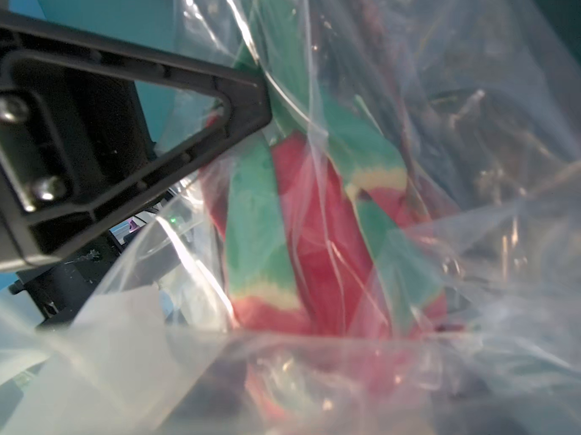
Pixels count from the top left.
Operator: From the viewpoint of this shot, is the point at column 102, row 58 under 1.7 inches away? Format: JSON
Robot: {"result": false}
Operator: At what distance from the camera does the point at column 250, row 153 appear, in inches? Format: JSON
Robot: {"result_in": 3.8}
Operator: please estimate depth for the point at column 16, row 184
I need it in inches. Format: JSON
Robot: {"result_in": 3.3}
Operator: I'd like the distance from the camera to the point at column 305, row 113. I need it in inches. Format: JSON
Robot: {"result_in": 3.4}
Operator: Length of the straight line joining the point at column 54, row 110 and the point at column 78, row 35, in inches? Format: JSON
Robot: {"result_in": 0.9}
Operator: The point at column 70, row 51 is how far from the point at column 250, row 153, in inches? Format: JSON
Robot: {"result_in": 2.1}
Operator: I want to know how far the point at column 70, row 51 is from the camera. I need it in inches. Format: JSON
Robot: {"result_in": 3.3}
